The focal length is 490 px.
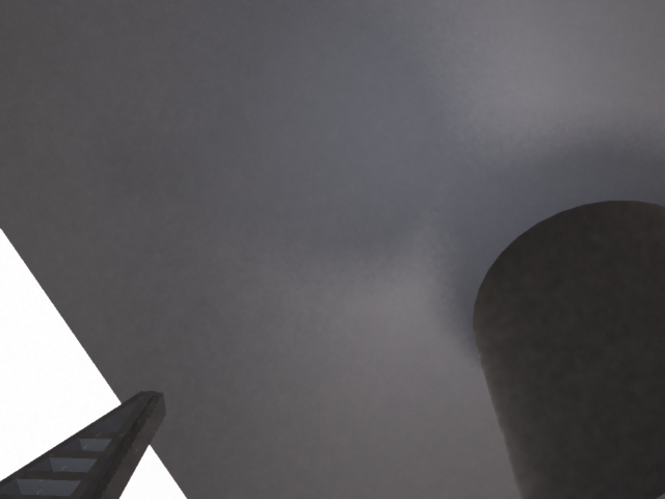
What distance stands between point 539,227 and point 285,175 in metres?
0.086

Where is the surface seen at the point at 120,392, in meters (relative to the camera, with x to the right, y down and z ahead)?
(-0.092, 0.062, 0.212)

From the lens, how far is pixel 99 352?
0.671ft

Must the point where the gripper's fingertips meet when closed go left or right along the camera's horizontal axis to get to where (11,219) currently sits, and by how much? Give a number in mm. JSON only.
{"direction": "left", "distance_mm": 136}

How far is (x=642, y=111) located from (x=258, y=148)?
120 millimetres

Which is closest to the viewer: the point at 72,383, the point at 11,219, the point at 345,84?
the point at 345,84

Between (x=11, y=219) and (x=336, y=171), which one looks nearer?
(x=336, y=171)

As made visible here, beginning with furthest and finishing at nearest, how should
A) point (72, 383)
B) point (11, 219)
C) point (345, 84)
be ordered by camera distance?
point (72, 383), point (11, 219), point (345, 84)

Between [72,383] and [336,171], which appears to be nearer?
[336,171]

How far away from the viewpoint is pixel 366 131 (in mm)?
158

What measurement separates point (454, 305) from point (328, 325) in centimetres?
4.8

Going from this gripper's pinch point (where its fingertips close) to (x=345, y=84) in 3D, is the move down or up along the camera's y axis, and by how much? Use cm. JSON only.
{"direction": "up", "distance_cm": 8.4}

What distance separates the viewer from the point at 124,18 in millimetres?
153

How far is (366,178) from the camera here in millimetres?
164

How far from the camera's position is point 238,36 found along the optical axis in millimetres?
151

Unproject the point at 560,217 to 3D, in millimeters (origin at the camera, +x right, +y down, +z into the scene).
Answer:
(74, -10, 158)

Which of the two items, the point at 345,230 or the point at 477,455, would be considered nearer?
the point at 345,230

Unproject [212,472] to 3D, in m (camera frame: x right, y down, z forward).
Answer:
(-0.055, 0.102, 0.224)

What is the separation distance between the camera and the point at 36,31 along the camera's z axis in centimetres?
15.7

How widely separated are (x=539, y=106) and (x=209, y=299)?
0.134 metres

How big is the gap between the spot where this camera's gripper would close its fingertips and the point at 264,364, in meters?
0.107

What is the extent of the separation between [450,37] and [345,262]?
80 mm

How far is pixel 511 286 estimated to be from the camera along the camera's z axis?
0.150m

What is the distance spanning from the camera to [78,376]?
21.2 cm

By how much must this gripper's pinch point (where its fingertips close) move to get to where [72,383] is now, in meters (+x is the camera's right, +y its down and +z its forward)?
(-0.128, 0.026, 0.114)

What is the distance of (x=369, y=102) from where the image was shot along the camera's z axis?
0.506 feet

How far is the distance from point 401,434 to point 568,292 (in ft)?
0.354
